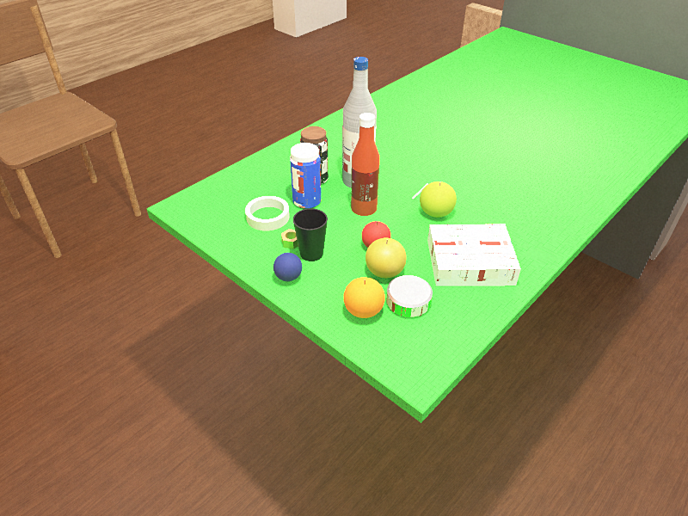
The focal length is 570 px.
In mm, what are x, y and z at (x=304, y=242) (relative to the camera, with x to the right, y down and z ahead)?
(-78, -32, 1129)

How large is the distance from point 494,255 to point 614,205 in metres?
0.403

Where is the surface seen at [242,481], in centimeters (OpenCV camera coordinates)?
(-29.5, 64.7, 165.0)

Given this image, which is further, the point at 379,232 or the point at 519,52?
the point at 519,52

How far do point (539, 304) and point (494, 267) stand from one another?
3.878 feet

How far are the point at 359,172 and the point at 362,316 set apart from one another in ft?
1.111

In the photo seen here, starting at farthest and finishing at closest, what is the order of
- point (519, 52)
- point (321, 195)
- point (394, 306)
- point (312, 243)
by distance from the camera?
point (519, 52)
point (321, 195)
point (312, 243)
point (394, 306)

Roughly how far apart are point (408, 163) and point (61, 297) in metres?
1.508

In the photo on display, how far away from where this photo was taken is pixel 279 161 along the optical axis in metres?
1.448

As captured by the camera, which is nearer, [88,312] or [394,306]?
[394,306]

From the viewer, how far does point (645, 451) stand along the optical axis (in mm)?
1725

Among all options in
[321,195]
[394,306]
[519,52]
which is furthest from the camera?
[519,52]

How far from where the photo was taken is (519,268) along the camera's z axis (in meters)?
1.089

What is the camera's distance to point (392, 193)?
134.8 centimetres

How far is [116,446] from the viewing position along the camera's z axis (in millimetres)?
1729

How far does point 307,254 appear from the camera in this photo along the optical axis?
3.787 feet

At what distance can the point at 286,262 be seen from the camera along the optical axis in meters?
1.089

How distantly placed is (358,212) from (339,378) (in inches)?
32.06

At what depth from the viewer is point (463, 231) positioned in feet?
3.841

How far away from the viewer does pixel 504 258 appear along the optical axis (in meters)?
1.111

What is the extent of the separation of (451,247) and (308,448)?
902mm

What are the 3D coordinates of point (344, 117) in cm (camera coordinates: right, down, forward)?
(0.1, -31.0, 125.6)

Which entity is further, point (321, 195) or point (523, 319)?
point (523, 319)
